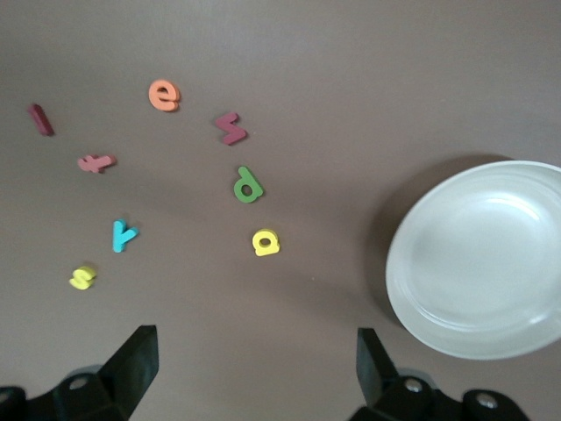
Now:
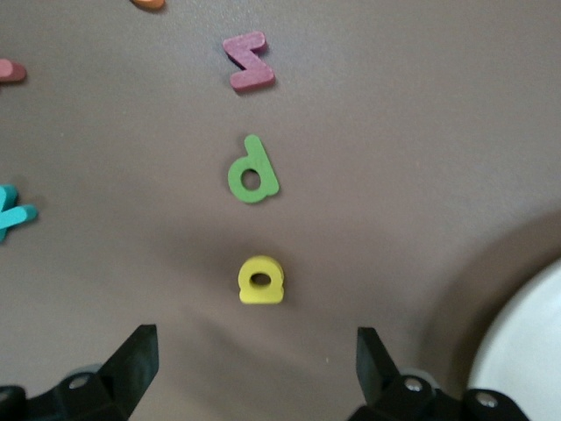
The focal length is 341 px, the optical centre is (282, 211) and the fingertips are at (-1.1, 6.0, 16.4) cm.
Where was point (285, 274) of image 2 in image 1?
[278, 235]
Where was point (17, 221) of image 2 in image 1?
[129, 237]
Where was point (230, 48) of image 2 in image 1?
[219, 123]
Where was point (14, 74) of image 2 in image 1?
[111, 162]
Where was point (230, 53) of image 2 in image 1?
[219, 126]
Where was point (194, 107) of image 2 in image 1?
[207, 157]
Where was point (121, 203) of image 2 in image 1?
[180, 216]
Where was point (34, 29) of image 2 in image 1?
[114, 135]
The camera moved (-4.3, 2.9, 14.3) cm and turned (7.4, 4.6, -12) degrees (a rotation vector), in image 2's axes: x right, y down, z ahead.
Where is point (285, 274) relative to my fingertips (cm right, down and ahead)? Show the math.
Same point in image 1: (278, 235)
Lens distortion: small
Without the rotation = (278, 235) rotated by (-7.4, -4.6, 12) degrees = (241, 276)
Disparity in x = 241 - 285 = -44 px
Pixels from centre = 241 - 282 = -41 px
Depth = (focal length × move right - pixels from centre × move ahead) / disparity = (341 × (-4.3) - (-41) × 14.3) / (-44) = (-1466.3 - (-586.3)) / (-44) = -880 / (-44) = 20.0 cm
Right of the camera = (x - centre x) × depth / focal length = (285 - 282) × 20.0 / 341 = 0.2 cm
Down from the camera = (y - centre y) × depth / focal length = (274 - 211) × 20.0 / 341 = 3.7 cm
Offset = (right, down, depth) - fingertips = (0.2, 3.7, 20.0) - (-1.1, 6.0, 16.4) = (1.3, -2.3, 3.6) cm
If I closed now, would that point be between the fingertips? no
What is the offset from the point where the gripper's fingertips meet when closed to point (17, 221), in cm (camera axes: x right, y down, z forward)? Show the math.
Same point in image 1: (129, 237)
Lens distortion: small
Without the rotation = (129, 237) rotated by (-7.4, -4.6, 12) degrees = (86, 246)
Disparity in x = 86 - 17 = 69 px
Pixels from centre = 86 - 282 = -196 px
Depth = (focal length × move right - pixels from centre × move ahead) / disparity = (341 × (-4.3) - (-196) × 14.3) / 69 = (-1466.3 - (-2802.8)) / 69 = 1336.5 / 69 = 19.4 cm
Right of the camera ≈ -15.4 cm
Down from the camera ≈ 0.6 cm
Offset = (right, down, depth) - fingertips = (-15.4, 0.6, 19.4) - (-1.1, 6.0, 16.4) = (-14.3, -5.4, 3.0) cm
If I closed now, would that point be between the fingertips? no
